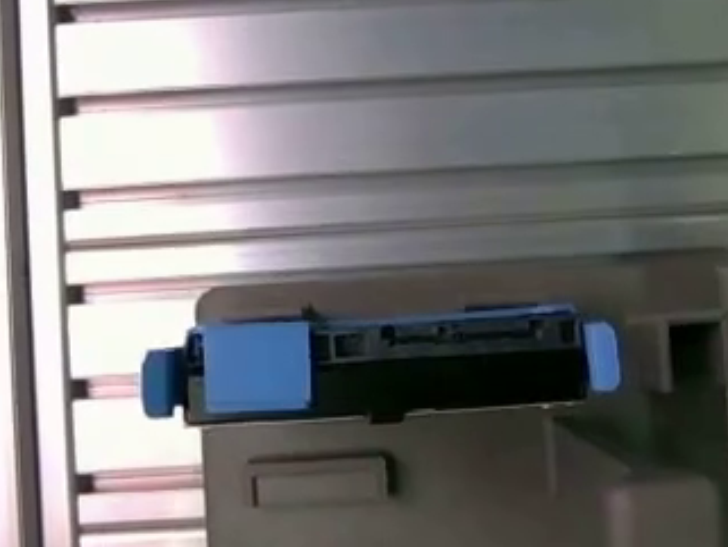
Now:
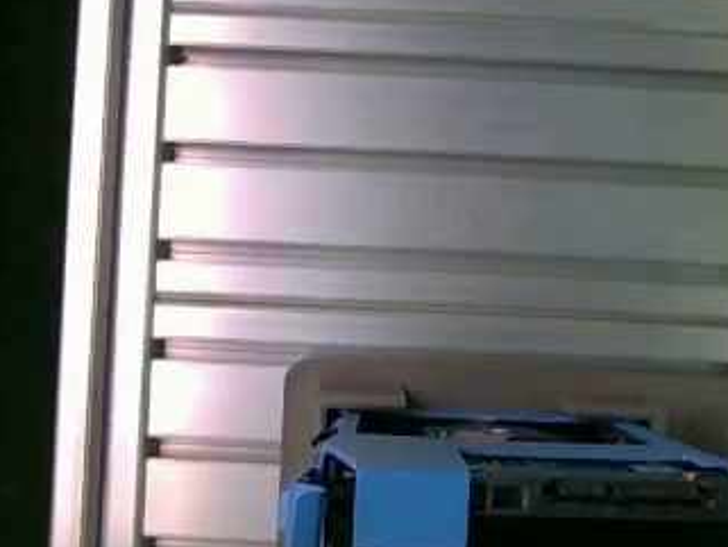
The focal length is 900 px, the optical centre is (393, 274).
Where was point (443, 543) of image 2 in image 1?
[289, 392]
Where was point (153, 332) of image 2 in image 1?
[66, 280]
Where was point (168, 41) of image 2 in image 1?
[55, 2]
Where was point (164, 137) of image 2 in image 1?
[59, 93]
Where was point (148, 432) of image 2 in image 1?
[71, 375]
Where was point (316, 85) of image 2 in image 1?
[201, 28]
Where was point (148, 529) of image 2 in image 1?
[81, 468]
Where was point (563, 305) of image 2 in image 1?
[457, 214]
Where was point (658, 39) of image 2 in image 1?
out of view
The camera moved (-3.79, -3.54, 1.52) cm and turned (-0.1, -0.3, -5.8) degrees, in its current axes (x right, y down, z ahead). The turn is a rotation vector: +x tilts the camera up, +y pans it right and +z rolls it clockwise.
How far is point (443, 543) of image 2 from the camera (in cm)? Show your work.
Same point in image 1: (289, 392)
Lens distortion: small
With the camera's turn undone = (289, 392) rotated by (0.1, 0.3, 5.8) degrees = (282, 379)
Disparity in y = 379 − 543 = -164 px
Pixels from centre = 379 − 274 = 105 px
Depth = (focal length × move down − pixels from centre × move ahead) ÷ disparity = (900 × (-3.54) − 105 × 1.52) ÷ (-164) = (-3186 − 159.6) ÷ (-164) = -3345.6 ÷ (-164) = 20.4 cm
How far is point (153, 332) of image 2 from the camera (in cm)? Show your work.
Same point in image 1: (66, 280)
Lens distortion: small
With the camera's turn undone = (66, 280) rotated by (0.1, 0.3, 5.8) degrees = (72, 246)
Disparity in y = 246 − 332 = -86 px
Pixels from centre = 246 − 274 = -28 px
Depth = (focal length × move down − pixels from centre × move ahead) ÷ disparity = (900 × (-3.54) − (-28) × 1.52) ÷ (-86) = (-3186 − (-42.56)) ÷ (-86) = -3143.44 ÷ (-86) = 36.6 cm
